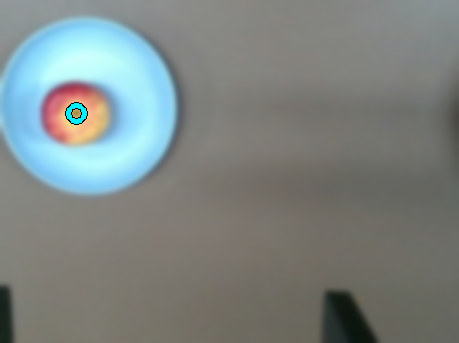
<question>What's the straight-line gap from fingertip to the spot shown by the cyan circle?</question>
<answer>Approx. 41.5 centimeters.</answer>
